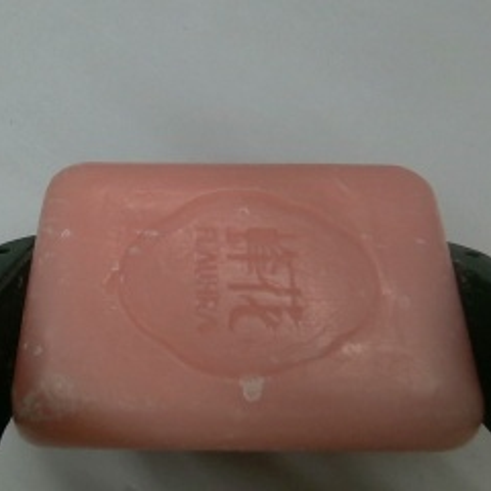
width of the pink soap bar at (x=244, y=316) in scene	48 mm
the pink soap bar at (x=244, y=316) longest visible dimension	73 mm
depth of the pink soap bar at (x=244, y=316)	71 mm
